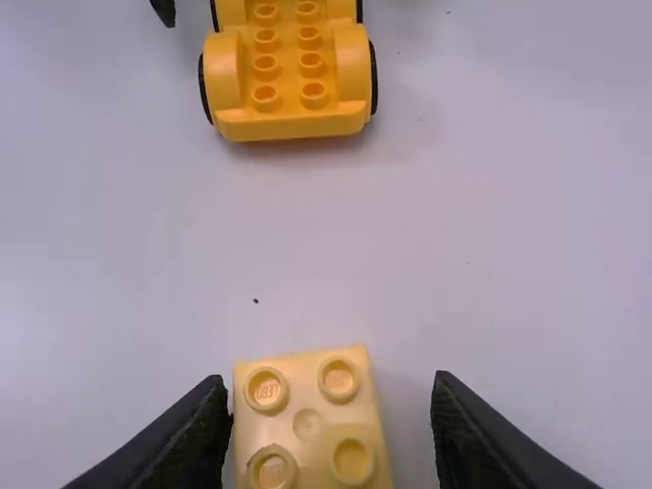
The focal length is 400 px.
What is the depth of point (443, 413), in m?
0.09
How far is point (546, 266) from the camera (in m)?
0.13
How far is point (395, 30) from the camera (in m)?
0.19
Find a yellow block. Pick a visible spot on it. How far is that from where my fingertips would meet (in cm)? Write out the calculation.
Where the fingertips would meet: at (330, 395), depth: about 9.5 cm
Yellow block: at (309, 430), depth: about 8.6 cm
Ahead = object depth - fingertip depth = 8.6 - 9.5 = -0.9 cm
Right of the fingertips: about -0.5 cm
Down from the fingertips: about 0.4 cm
Straight-line distance = sqrt(ahead^2 + right^2 + down^2) = sqrt((-0.9)^2 + (-0.5)^2 + 0.4^2) = 1.1 cm
